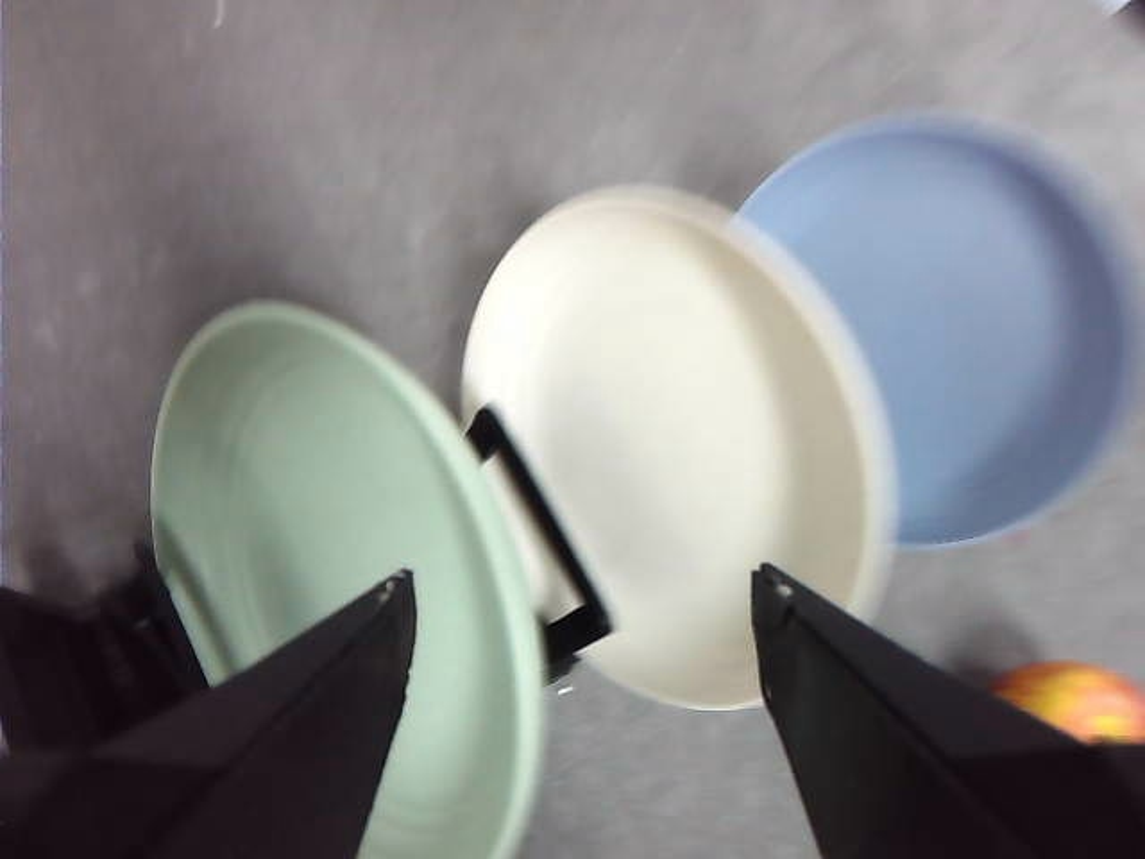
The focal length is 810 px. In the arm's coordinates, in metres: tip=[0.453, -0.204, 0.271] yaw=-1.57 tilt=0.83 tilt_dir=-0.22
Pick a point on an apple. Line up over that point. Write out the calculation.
Apple: at (1086, 702)
Spot straight below the gripper: (501, 685)
Gap right in the image ≈ 0.278 m
Gap up in the image ≈ 0.014 m, after correcting for the viewing angle (in raw pixels, the point is below the landing spot)
Image right, in the arm's axes = (cos(yaw), sin(yaw)) = (cos(-1.57), sin(-1.57)) = (0.001, -1.000)
Image up, in the arm's axes = (-sin(yaw), cos(yaw)) = (1.000, 0.001)
Move = gap right * image right + gap up * image up = 0.278 * (0.001, -1.000) + 0.014 * (1.000, 0.001) = (0.014, -0.278) m
Goal = tip + move = (0.453, -0.204) + (0.014, -0.278) = (0.467, -0.482) m
Distance to move = sqrt(0.014^2 + (-0.278)^2) = 0.278 m
Lined up before moving (within 0.02 m)? 0.278 >= 0.02, so no
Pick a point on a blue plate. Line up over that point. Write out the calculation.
Blue plate: at (979, 281)
Spot straight below the gripper: (501, 685)
Gap right in the image ≈ 0.212 m
Gap up in the image ≈ 0.184 m
Image right, in the arm's axes = (cos(yaw), sin(yaw)) = (cos(-1.57), sin(-1.57)) = (0.001, -1.000)
Image up, in the arm's axes = (-sin(yaw), cos(yaw)) = (1.000, 0.001)
Move = gap right * image right + gap up * image up = 0.212 * (0.001, -1.000) + 0.184 * (1.000, 0.001) = (0.184, -0.212) m
Goal = tip + move = (0.453, -0.204) + (0.184, -0.212) = (0.637, -0.416) m
Distance to move = sqrt(0.184^2 + (-0.212)^2) = 0.281 m
Lined up before moving (within 0.02 m)? 0.281 >= 0.02, so no
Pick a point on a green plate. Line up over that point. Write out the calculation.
Green plate: at (312, 473)
Spot straight below the gripper: (501, 685)
Gap right in the image ≈ -0.062 m
Gap up in the image ≈ 0.077 m
Image right, in the arm's axes = (cos(yaw), sin(yaw)) = (cos(-1.57), sin(-1.57)) = (0.001, -1.000)
Image up, in the arm's axes = (-sin(yaw), cos(yaw)) = (1.000, 0.001)
Move = gap right * image right + gap up * image up = -0.062 * (0.001, -1.000) + 0.077 * (1.000, 0.001) = (0.077, 0.062) m
Goal = tip + move = (0.453, -0.204) + (0.077, 0.062) = (0.530, -0.142) m
Distance to move = sqrt(0.077^2 + 0.062^2) = 0.099 m
Lined up before moving (within 0.02 m)? 0.099 >= 0.02, so no
